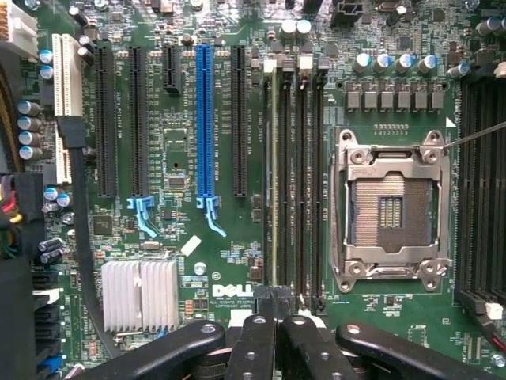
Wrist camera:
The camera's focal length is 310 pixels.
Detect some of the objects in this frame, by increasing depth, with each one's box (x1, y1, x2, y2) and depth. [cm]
- silver cylindrical capacitor: [69, 6, 89, 28], 18.0 cm
- blue expansion slot: [196, 44, 226, 237], 18.2 cm
- silver cylindrical capacitor: [77, 47, 94, 66], 18.3 cm
- black expansion slot: [162, 44, 182, 94], 18.4 cm
- black memory slot: [129, 47, 149, 196], 18.5 cm
- silver cylindrical capacitor: [296, 20, 312, 39], 18.5 cm
- silver cylindrical capacitor: [280, 20, 296, 39], 18.6 cm
- black expansion slot: [94, 47, 117, 199], 18.6 cm
- silver cylindrical capacitor: [17, 116, 41, 131], 18.6 cm
- silver cylindrical capacitor: [18, 131, 41, 146], 18.6 cm
- silver cylindrical capacitor: [372, 53, 392, 73], 18.7 cm
- silver cylindrical capacitor: [395, 54, 413, 74], 18.7 cm
- silver cylindrical capacitor: [19, 146, 43, 160], 18.7 cm
- silver cylindrical capacitor: [352, 53, 371, 73], 18.7 cm
- silver cylindrical capacitor: [417, 55, 437, 74], 18.7 cm
- silver cylindrical capacitor: [447, 63, 470, 78], 18.8 cm
- silver cylindrical capacitor: [39, 249, 63, 264], 18.8 cm
- black memory slot: [231, 46, 247, 198], 18.9 cm
- silver cylindrical capacitor: [38, 237, 63, 252], 19.5 cm
- green computer motherboard: [20, 0, 506, 377], 19.6 cm

